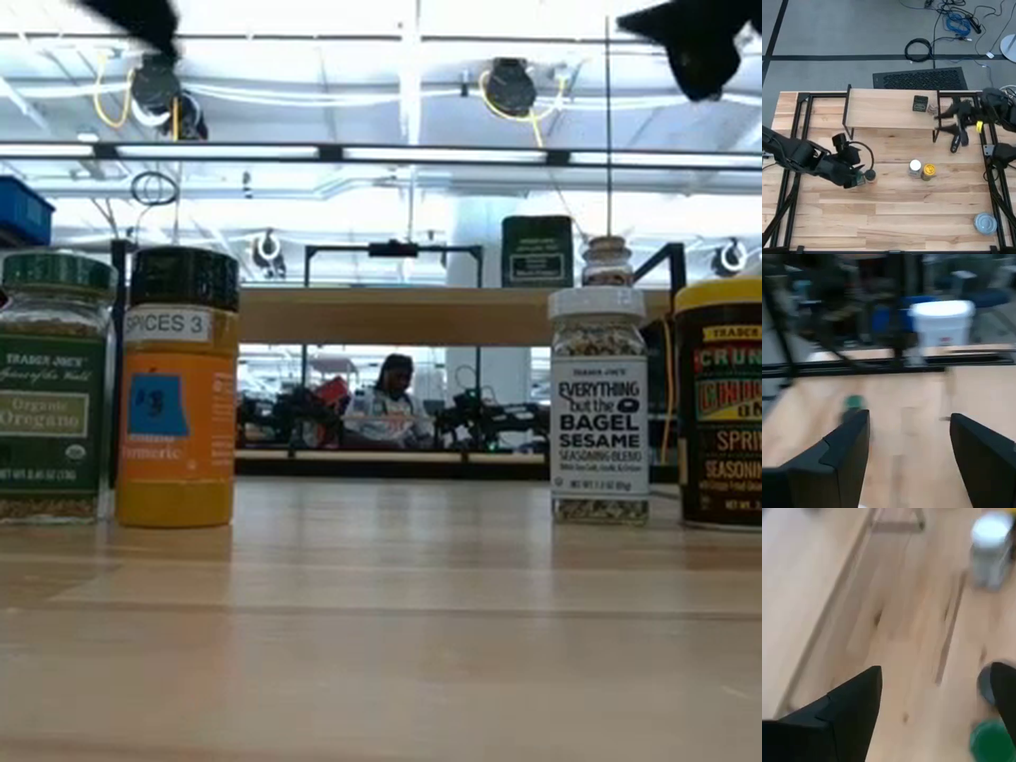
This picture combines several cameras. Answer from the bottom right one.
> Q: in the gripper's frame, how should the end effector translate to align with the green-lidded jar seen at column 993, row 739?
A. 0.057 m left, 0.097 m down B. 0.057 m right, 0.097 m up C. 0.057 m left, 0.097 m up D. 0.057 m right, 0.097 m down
D.
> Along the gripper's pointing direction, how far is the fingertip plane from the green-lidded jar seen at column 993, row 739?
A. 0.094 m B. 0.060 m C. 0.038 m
B.
